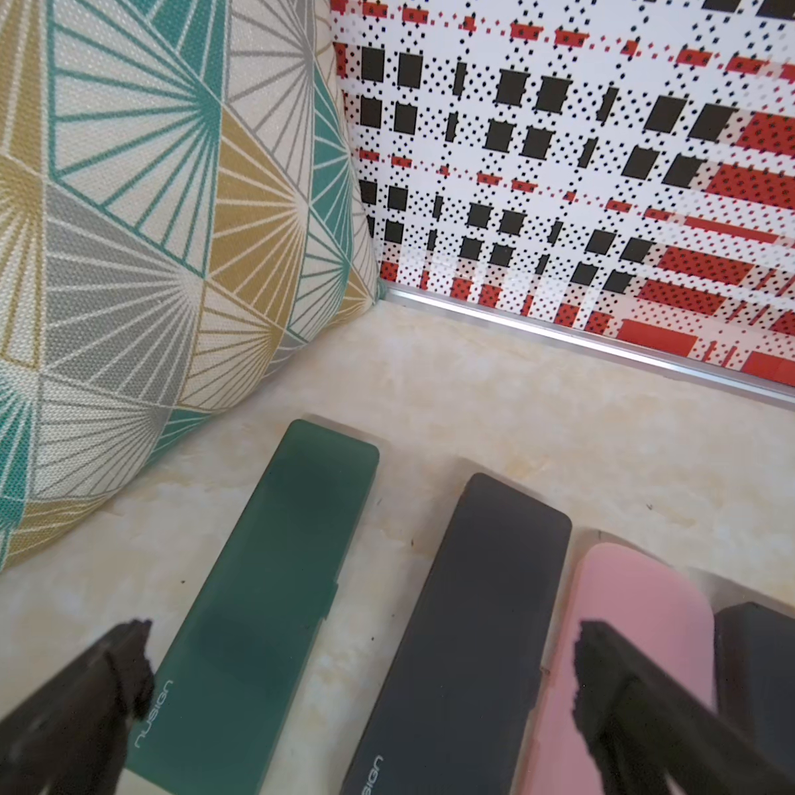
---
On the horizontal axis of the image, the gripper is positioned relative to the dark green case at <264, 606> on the right.
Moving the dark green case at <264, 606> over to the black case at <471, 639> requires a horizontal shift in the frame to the right.
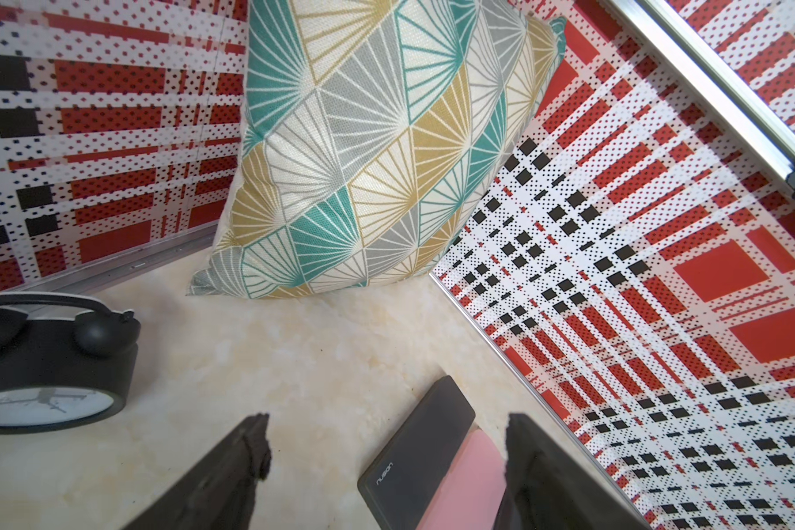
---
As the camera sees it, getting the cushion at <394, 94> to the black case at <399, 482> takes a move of 0.9 centimeters right, 34.7 centimeters down and 8.4 centimeters forward.
